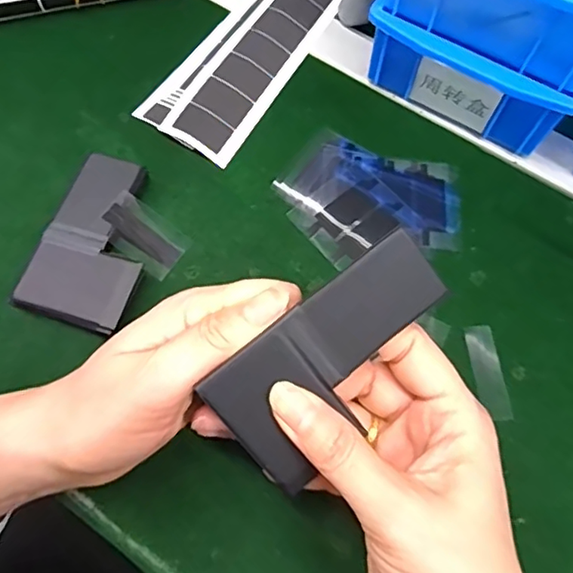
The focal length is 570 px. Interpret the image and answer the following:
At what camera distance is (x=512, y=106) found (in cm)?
32.6

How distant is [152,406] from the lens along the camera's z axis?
0.686 ft

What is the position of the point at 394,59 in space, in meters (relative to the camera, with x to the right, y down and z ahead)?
(0.069, -0.146, 0.343)

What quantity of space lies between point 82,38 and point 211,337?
0.948ft

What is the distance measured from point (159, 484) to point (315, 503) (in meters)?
0.075

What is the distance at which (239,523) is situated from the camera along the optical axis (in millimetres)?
288

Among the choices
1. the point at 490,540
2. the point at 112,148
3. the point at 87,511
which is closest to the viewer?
the point at 490,540

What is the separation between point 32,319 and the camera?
319mm

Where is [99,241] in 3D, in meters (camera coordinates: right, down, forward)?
(-0.103, -0.026, 0.316)

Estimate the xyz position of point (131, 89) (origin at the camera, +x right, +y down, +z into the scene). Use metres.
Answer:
(-0.105, -0.135, 0.372)

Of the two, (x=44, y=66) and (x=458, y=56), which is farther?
(x=44, y=66)

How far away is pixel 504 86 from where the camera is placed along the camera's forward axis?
313 millimetres

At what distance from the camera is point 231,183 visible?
353mm

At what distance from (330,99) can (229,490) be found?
0.251m

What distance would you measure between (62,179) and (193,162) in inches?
3.14

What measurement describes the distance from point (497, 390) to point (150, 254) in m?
0.204

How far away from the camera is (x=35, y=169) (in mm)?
349

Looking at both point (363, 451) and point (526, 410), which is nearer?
point (363, 451)

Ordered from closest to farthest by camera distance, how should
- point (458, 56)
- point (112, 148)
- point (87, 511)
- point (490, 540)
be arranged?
point (490, 540), point (87, 511), point (458, 56), point (112, 148)

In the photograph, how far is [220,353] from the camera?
0.694 ft

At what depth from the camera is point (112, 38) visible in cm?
39.0

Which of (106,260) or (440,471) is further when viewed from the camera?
(106,260)

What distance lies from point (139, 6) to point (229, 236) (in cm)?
20.3
